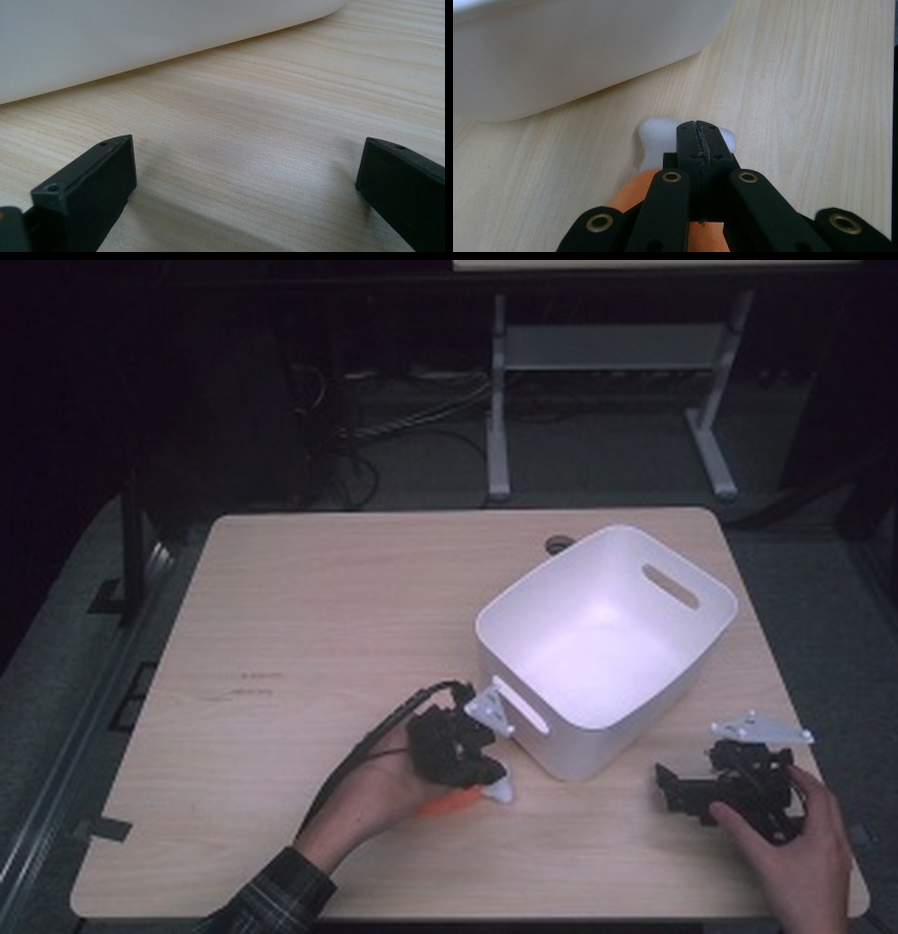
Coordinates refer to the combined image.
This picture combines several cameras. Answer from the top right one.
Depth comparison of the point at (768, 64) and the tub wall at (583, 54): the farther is the point at (768, 64).
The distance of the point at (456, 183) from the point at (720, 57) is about 17.5 centimeters.
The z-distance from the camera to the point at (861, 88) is 16.0 centimeters.
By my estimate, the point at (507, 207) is 12.6 centimeters from the camera.
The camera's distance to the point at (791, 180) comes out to 14.0 centimeters.
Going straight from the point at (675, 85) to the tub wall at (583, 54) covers 6.6 centimeters.
